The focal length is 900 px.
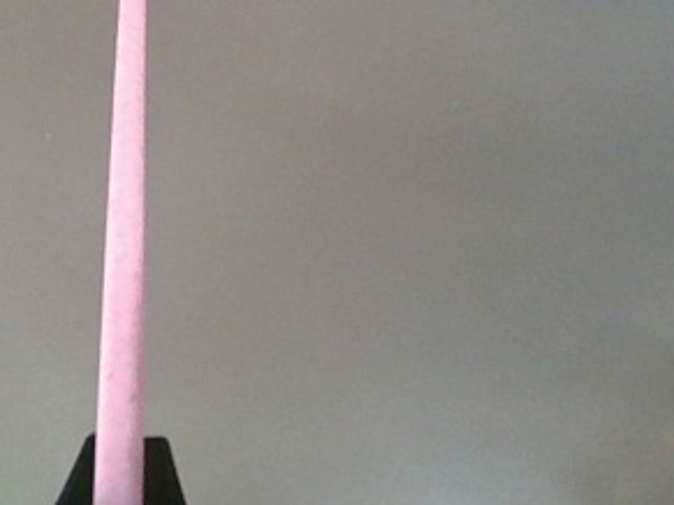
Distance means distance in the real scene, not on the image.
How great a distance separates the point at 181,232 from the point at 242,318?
71 mm

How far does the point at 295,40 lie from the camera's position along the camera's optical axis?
0.455 m

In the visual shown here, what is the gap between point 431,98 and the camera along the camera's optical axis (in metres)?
0.479

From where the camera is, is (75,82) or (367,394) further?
(367,394)

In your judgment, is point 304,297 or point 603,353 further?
point 603,353

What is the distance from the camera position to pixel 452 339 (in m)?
0.571

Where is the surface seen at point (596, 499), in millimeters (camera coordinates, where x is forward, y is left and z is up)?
(654, -170, -164)

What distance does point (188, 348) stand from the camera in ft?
1.851

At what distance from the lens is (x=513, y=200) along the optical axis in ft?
1.697

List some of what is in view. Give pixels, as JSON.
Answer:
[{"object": "chopstick", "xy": [121, 299]}]

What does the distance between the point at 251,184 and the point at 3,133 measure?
14.1 centimetres

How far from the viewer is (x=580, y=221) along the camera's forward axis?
528 mm

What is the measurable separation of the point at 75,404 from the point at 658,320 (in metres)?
0.366

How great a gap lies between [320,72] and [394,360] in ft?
0.654

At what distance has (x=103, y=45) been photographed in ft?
1.472

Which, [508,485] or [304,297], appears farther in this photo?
[508,485]

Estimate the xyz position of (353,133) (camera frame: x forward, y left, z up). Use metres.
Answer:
(0.487, -0.008, 0.065)

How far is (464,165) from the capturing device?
50.3cm
